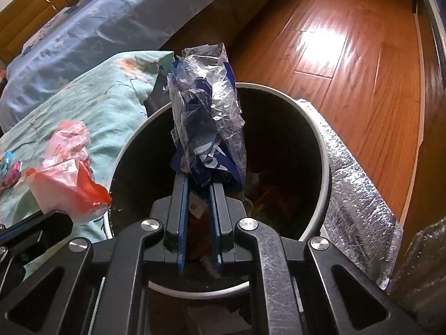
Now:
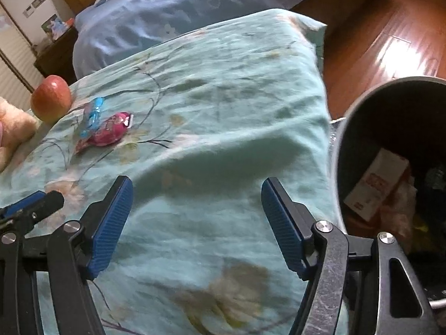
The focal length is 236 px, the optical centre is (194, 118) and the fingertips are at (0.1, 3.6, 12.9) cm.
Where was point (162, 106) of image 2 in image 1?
[37, 153]
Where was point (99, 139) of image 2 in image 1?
[7, 182]
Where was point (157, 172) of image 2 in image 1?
[26, 198]
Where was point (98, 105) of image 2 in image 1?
[8, 157]
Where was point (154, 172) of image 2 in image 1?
[25, 199]
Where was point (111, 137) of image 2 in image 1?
[11, 179]
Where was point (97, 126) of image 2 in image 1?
[5, 173]
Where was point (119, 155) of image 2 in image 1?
[16, 191]
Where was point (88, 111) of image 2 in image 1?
[2, 163]
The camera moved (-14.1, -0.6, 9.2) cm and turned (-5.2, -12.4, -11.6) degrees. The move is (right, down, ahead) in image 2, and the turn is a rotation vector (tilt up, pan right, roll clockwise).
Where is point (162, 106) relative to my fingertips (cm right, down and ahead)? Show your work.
Match in image 1: (37, 153)
Lens distortion: too large to triangulate
Estimated depth ≈ 26.3 cm
Right of the camera = (x - centre x) × depth / focal length = (162 - 194) × 26.3 / 236 = -3.6 cm
Down from the camera = (y - centre y) × depth / focal length = (106 - 118) × 26.3 / 236 = -1.3 cm
Offset = (right, down, depth) - fingertips = (-3.6, -1.3, 26.3) - (0.1, 3.6, 12.9) = (-3.7, -4.9, 13.4) cm
Would the fingertips close on that exact spot? no
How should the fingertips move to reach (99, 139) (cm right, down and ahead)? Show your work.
Match in image 1: (7, 182)
Lens distortion: too large to triangulate
Estimated depth ≈ 26.4 cm
Right of the camera ≈ -11.3 cm
Down from the camera ≈ 2.5 cm
Offset = (right, down, depth) - fingertips = (-11.3, 2.5, 26.4) - (0.1, 3.6, 12.9) = (-11.4, -1.1, 13.5) cm
Would the fingertips close on that exact spot? no
